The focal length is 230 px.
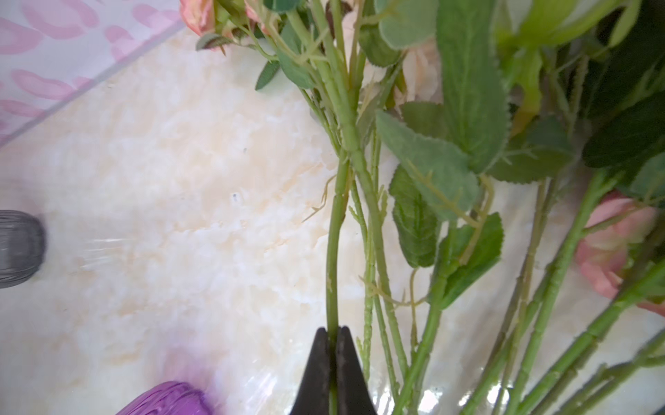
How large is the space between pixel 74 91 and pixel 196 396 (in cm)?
44.0

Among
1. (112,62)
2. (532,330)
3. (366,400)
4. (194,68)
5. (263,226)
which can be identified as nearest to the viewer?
(366,400)

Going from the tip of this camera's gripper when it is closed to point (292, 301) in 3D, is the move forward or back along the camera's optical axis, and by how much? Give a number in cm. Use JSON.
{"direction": "forward", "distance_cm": 12.7}

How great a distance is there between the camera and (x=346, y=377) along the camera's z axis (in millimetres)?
68

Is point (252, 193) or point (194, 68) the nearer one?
point (252, 193)

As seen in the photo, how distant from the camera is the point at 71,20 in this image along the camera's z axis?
283 millimetres

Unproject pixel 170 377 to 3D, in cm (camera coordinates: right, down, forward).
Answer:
(-17.8, 17.7, 26.0)

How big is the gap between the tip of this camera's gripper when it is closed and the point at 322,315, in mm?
125

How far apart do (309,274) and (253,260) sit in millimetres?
63

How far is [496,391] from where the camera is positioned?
166 mm

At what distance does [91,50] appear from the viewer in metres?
0.32

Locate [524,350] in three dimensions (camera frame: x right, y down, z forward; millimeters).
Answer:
(136, 92, 162)

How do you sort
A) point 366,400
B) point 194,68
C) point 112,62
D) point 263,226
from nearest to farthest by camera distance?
point 366,400 → point 263,226 → point 194,68 → point 112,62

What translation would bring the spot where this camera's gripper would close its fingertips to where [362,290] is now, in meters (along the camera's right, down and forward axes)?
(0.029, 0.017, 0.108)

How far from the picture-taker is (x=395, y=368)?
0.19 m

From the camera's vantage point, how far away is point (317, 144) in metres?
0.22

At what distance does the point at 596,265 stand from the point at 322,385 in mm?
183

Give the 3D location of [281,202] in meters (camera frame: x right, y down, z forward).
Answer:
(-0.048, -0.005, 0.231)

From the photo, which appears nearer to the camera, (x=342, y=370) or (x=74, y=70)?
(x=342, y=370)

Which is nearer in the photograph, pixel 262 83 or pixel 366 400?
pixel 366 400

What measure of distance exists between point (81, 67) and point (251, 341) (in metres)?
0.44

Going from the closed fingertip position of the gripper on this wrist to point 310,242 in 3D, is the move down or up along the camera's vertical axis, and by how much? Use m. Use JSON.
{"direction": "up", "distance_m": 0.021}

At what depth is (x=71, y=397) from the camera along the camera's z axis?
0.31 metres

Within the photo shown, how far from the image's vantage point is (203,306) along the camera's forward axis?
0.826 ft

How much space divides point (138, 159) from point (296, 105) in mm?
222

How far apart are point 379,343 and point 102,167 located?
0.40 m

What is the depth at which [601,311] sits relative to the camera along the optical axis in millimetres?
153
